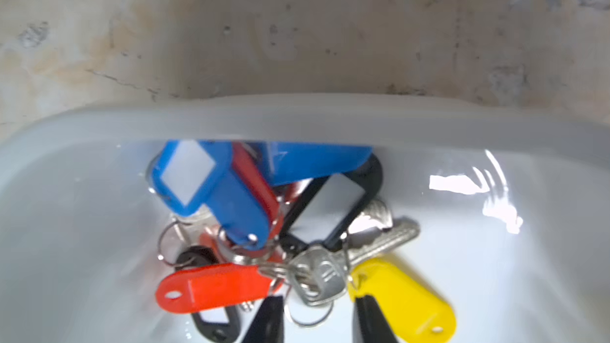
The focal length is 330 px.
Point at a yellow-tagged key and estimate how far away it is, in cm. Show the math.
Pixel: (420, 316)
Edge pixels: (354, 269), (449, 339)
Size in the image = √((449 − 354)² + (339 − 269)²) = 118 px
True size ≈ 4.7 cm
Distance from the camera = focal length × true size ÷ size in the image = 330 × 4.7 ÷ 118 = 13.1 cm
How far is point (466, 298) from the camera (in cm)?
12.9
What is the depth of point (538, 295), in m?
0.124
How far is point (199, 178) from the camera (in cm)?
11.4
